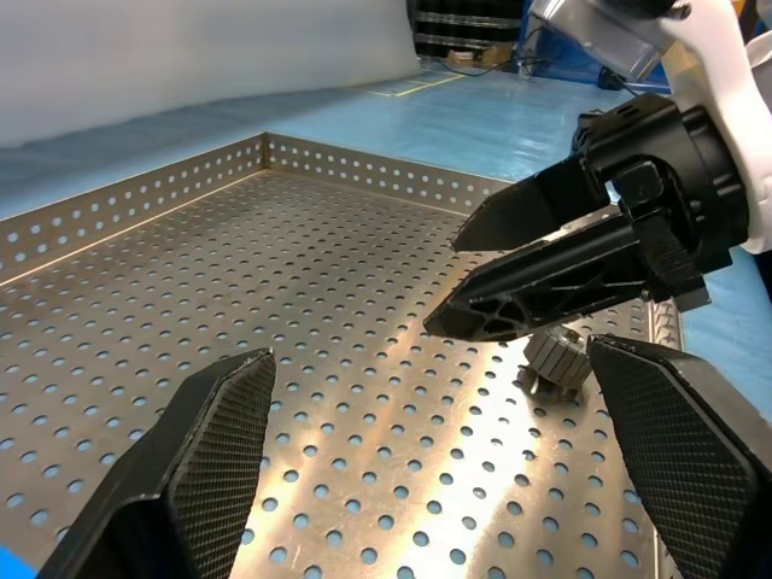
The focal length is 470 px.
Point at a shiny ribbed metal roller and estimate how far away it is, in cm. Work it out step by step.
Pixel: (556, 355)
Endpoints: (547, 379), (574, 331)
Size in the image = sqrt((574 - 547)**2 + (379 - 331)**2) = 55 px
Real size ~ 2.9 cm
Distance = focal length * real size / size in the image = 470 * 2.9 / 55 = 24.8 cm
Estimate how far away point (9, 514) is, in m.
0.178
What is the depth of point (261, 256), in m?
0.350
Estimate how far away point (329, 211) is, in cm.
42.4
